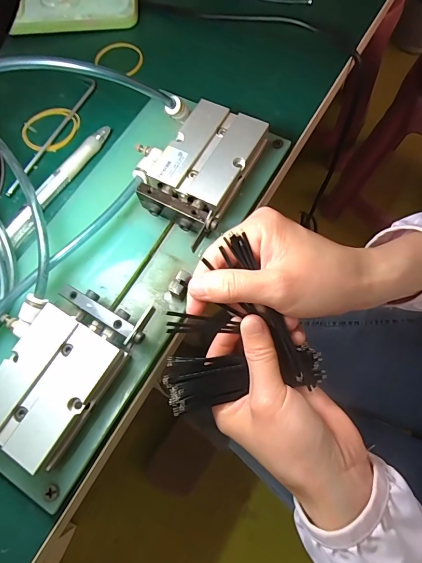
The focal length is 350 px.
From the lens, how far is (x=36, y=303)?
206 millimetres

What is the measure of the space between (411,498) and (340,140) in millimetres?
1045

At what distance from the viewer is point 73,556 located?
0.776 meters

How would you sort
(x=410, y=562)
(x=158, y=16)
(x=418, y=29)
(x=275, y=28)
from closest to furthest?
(x=410, y=562) → (x=275, y=28) → (x=158, y=16) → (x=418, y=29)

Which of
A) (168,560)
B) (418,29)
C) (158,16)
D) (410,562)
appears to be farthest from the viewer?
(418,29)

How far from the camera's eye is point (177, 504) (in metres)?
0.872

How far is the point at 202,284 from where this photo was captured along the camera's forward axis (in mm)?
202

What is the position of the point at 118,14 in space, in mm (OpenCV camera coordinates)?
(-85, -247, 320)

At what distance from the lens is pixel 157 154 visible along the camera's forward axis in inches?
9.55

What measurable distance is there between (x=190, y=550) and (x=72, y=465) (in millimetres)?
848

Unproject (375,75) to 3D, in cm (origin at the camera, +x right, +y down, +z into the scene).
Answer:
(44.1, -55.4, 93.1)

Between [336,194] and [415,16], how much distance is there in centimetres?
64.8

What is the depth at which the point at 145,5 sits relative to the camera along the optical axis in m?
0.336

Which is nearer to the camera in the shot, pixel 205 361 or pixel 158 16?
pixel 205 361

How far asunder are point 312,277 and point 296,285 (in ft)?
0.036

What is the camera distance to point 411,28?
1.171m

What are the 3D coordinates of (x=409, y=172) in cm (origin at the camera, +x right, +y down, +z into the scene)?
(62.6, -34.2, 109.1)

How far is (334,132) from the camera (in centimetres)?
103.2

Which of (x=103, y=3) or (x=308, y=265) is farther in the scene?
(x=103, y=3)

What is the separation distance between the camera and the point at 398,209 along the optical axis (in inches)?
46.61

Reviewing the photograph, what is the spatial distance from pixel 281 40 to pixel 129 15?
142mm

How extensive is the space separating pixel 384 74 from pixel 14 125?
1481 millimetres
